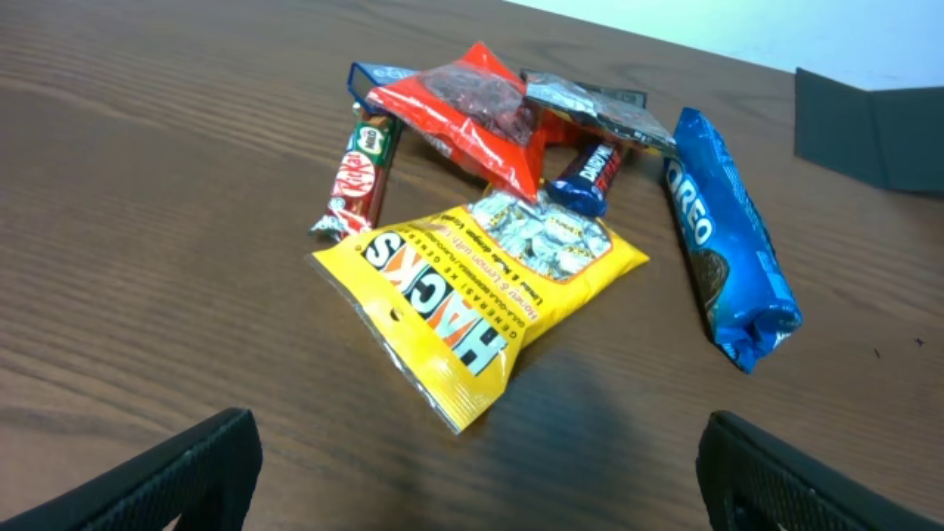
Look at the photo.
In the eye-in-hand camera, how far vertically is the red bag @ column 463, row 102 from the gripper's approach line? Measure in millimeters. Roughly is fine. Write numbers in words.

Up: thirty-four millimetres.

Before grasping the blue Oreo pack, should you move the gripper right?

Yes.

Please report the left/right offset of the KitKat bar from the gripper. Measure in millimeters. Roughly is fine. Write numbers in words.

Left: seventy-two millimetres.

